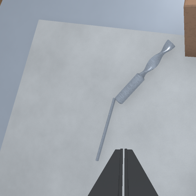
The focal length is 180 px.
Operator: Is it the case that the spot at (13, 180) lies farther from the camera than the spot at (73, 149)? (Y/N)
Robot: Y
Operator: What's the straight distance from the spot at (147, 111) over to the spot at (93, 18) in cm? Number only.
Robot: 16.0
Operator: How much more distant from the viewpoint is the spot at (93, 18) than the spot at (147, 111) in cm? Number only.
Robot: 5.7
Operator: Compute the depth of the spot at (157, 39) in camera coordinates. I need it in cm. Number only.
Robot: 21.8
